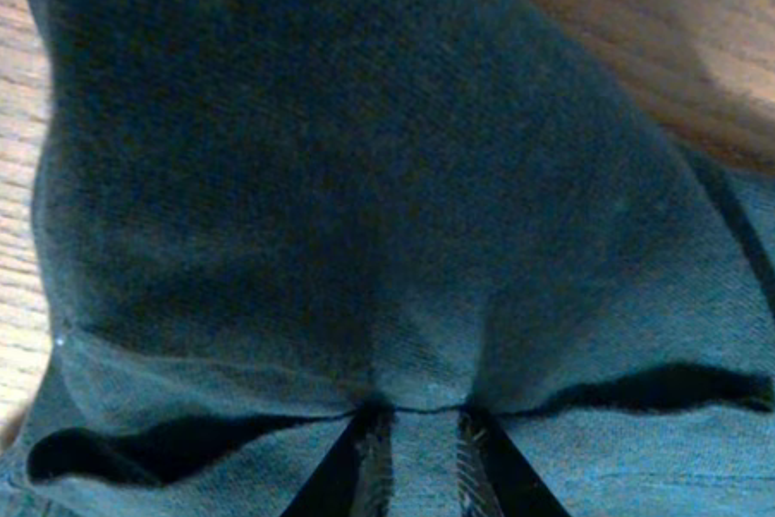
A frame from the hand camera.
Input: Calculate the gripper-frame translation, excluding approach, that aligns the gripper with the garment located at (447, 323).
Output: right: 0.2 inches, up: 0.9 inches
Input: How much distance separates the camera from the garment located at (447, 323)?
Output: 3.5 inches
